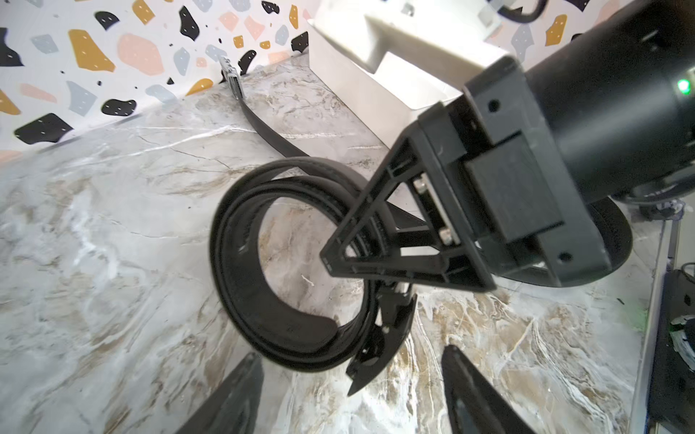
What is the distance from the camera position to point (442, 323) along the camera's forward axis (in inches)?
10.00

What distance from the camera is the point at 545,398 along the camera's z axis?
8.89 inches

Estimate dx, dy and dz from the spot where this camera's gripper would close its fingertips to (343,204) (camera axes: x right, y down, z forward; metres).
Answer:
(0.000, -0.062, 0.044)

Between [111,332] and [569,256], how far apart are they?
332 millimetres

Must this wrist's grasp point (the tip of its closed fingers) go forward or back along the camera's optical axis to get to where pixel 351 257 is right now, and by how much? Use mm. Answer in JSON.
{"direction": "forward", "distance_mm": 36}

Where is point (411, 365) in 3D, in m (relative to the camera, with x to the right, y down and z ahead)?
(0.065, 0.124, 0.231)

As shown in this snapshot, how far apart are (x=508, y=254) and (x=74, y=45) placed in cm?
54.5

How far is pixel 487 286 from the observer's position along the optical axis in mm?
90

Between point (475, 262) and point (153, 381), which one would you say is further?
point (153, 381)

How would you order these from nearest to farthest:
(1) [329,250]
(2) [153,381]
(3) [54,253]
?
(1) [329,250]
(2) [153,381]
(3) [54,253]

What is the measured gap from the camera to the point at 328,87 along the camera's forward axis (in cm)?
47.8

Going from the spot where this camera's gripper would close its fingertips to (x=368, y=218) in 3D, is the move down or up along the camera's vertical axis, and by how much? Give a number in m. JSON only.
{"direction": "up", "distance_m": 0.053}

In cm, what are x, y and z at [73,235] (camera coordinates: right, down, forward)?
(-30.2, 1.0, 27.2)

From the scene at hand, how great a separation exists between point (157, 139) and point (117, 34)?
0.499 feet

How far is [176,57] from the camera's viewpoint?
427 millimetres

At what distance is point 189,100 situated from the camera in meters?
0.422

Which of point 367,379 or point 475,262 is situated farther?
point 367,379

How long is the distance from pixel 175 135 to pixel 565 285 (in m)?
0.463

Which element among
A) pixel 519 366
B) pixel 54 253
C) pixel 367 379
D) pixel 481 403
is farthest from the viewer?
pixel 54 253

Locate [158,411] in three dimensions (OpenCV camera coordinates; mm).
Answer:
(-150, 141, 197)

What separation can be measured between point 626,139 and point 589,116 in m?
0.012

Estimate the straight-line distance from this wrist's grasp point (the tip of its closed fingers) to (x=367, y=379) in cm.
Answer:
7.1

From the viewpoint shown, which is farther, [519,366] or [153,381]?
[519,366]

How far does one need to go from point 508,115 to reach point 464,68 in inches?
1.25

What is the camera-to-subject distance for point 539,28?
47.5 cm

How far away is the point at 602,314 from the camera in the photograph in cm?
27.5

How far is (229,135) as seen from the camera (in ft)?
1.251
